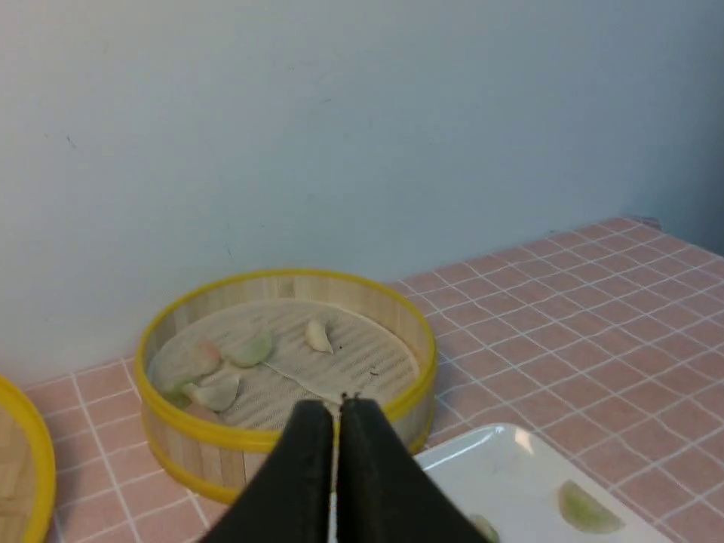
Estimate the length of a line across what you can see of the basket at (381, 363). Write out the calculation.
Real size: about 25.6 cm
Opposite edges: (142, 413), (431, 334)
Size in the image = sqrt((431 - 142)^2 + (413 - 334)^2) = 300 px
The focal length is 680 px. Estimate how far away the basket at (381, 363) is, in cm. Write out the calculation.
Distance = focal length * real size / size in the image = 680 * 25.6 / 300 = 58.0 cm
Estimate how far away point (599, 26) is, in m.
0.817
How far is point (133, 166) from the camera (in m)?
0.611
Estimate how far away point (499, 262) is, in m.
0.866
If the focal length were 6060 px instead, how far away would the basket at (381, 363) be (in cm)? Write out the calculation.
Distance = focal length * real size / size in the image = 6060 * 25.6 / 300 = 517.1 cm
